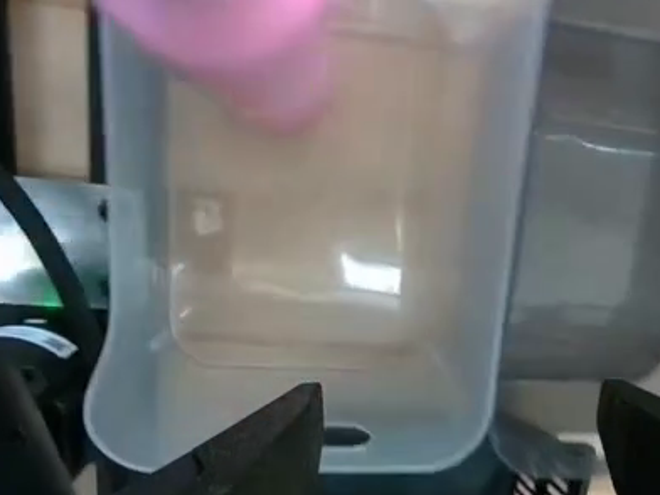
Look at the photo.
Which way is the pink bottle seen at (x=244, y=44) from the gripper, left or right? -> left
Does the TCP fall short of the pink bottle seen at (x=244, y=44) after 2 inches along its heading? Return a boolean. -> false
Figure out if the end effector must move up or down in its own image frame to point at the pink bottle seen at (x=244, y=44). -> up
